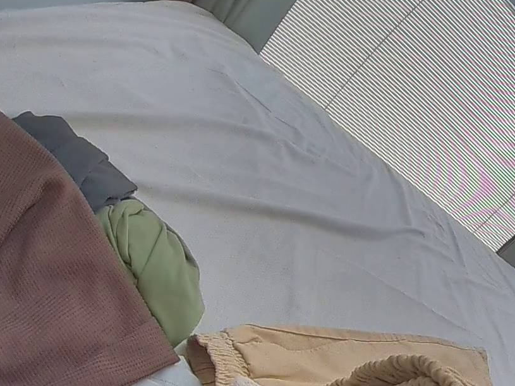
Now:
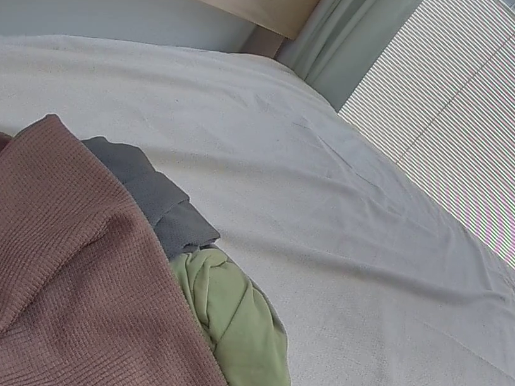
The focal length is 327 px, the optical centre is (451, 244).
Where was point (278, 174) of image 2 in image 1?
[193, 123]
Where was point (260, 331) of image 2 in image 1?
[174, 265]
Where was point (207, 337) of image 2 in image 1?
[130, 273]
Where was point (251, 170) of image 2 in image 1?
[166, 122]
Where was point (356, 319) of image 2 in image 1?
[268, 255]
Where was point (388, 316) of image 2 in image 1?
[300, 251]
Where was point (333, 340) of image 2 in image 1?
[247, 274]
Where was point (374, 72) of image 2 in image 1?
[296, 11]
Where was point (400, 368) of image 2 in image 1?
[310, 296]
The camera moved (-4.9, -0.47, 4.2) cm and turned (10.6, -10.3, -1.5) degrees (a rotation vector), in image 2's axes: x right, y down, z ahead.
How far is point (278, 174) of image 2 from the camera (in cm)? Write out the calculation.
In image 1: (193, 123)
Lens distortion: too large to triangulate
Depth ≈ 43.6 cm
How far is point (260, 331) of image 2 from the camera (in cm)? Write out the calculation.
In image 1: (174, 265)
Lens distortion: too large to triangulate
Depth ≈ 19.0 cm
